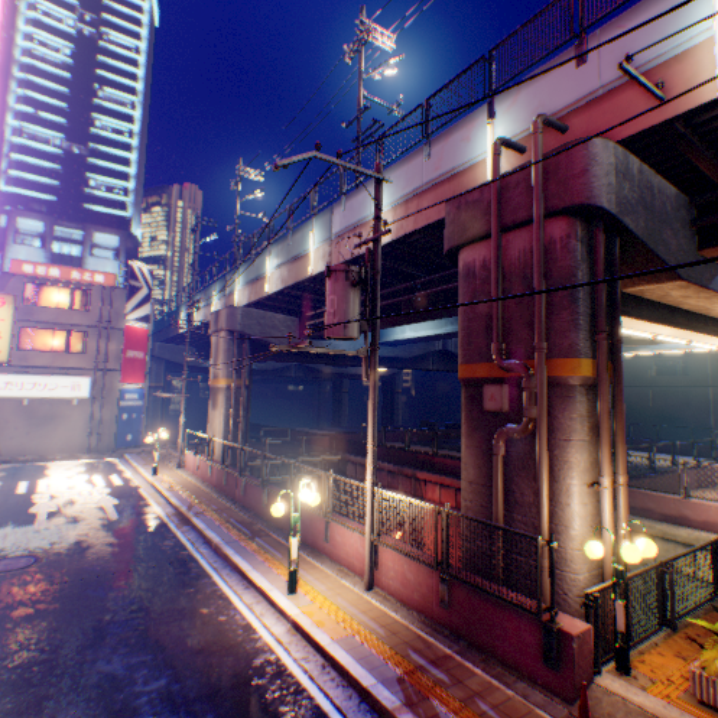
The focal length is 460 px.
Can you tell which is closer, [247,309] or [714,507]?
[714,507]

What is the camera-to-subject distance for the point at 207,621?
31.7ft

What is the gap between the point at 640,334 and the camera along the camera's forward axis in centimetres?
1310

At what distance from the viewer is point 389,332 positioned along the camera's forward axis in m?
30.0

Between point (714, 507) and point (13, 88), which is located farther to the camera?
point (13, 88)

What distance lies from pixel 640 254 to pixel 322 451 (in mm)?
27647

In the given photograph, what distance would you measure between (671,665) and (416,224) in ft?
37.9

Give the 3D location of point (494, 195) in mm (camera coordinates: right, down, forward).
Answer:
(2999, -3579, 9764)

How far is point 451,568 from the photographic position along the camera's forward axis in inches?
355

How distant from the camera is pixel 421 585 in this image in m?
9.35

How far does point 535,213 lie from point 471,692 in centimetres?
825

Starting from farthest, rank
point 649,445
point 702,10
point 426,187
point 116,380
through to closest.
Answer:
point 116,380 > point 649,445 > point 426,187 > point 702,10

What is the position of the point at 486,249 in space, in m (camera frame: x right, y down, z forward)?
(2.94, -2.52, 10.25)

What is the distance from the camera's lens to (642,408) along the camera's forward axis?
46.2 meters

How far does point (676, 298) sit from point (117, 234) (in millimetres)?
63972

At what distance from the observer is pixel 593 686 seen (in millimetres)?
6597

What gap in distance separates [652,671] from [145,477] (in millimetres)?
23823

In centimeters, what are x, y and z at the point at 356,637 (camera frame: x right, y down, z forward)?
(0, 499, 851)

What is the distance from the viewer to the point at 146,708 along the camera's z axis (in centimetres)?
711

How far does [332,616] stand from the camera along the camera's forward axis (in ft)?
30.6

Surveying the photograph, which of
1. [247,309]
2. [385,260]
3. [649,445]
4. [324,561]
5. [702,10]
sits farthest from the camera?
[247,309]

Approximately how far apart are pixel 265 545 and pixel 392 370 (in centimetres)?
5155

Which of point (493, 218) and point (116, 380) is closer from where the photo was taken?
point (493, 218)
